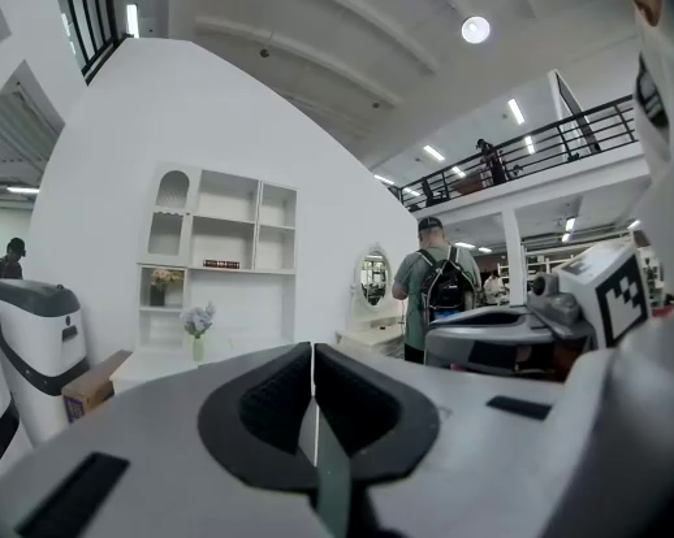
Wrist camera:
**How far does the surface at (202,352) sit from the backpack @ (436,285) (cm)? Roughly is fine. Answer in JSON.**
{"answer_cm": 140}

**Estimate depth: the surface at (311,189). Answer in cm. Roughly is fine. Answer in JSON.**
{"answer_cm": 172}

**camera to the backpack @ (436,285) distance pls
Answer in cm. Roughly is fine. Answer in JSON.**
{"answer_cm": 118}

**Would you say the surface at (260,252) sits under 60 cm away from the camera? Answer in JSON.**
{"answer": false}

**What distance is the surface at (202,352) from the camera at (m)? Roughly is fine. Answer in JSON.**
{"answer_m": 0.88}

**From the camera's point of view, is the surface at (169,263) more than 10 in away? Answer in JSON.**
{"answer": true}

